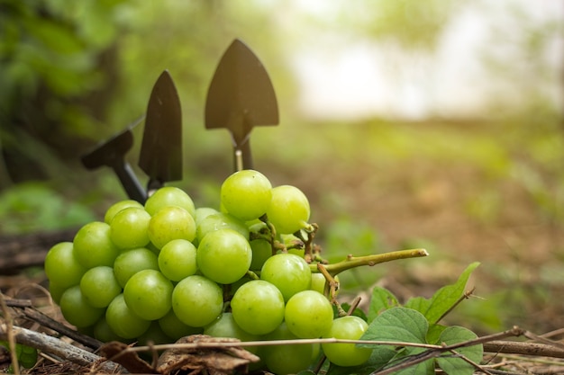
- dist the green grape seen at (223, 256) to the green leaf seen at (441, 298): 0.11 meters
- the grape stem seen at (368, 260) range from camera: 0.35 meters
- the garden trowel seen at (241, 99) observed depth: 0.43 meters
